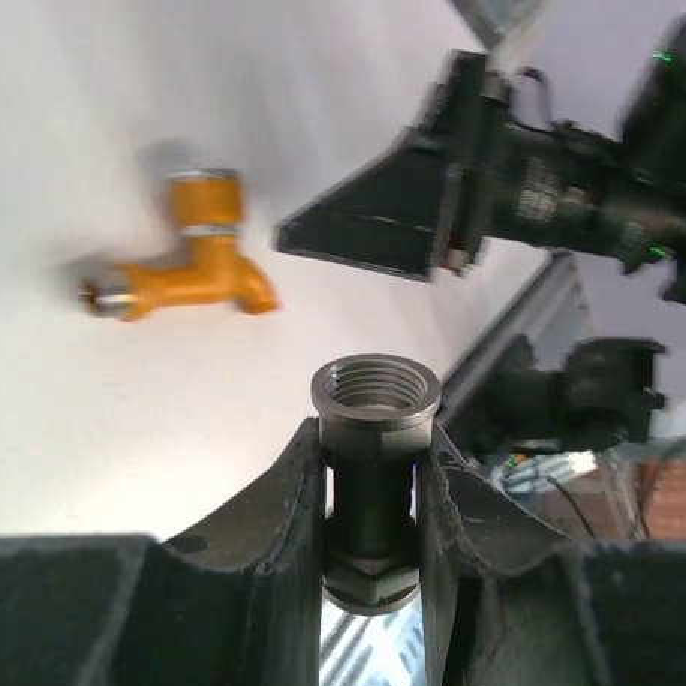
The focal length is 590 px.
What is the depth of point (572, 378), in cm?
47.9
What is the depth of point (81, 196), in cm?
26.9
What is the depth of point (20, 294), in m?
0.244
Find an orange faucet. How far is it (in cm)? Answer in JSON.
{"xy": [219, 273], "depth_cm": 30.0}
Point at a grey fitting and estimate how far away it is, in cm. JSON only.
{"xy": [366, 388], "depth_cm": 12.5}
